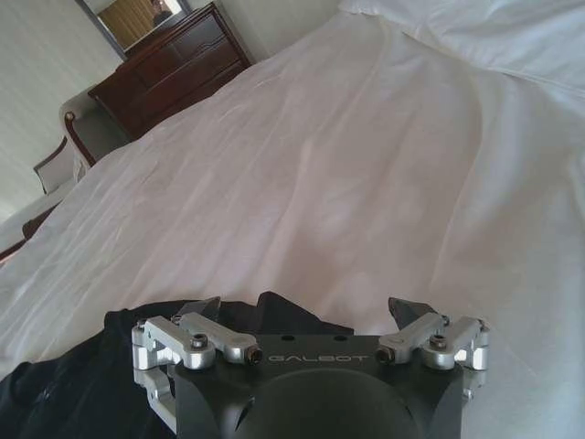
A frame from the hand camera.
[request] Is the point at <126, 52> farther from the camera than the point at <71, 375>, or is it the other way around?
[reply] the point at <126, 52>
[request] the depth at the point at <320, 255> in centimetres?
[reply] 34.2 cm
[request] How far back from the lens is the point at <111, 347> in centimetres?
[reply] 39.4 cm
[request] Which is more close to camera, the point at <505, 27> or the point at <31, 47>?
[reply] the point at <505, 27>
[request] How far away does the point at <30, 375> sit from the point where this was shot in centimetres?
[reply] 43.4 cm
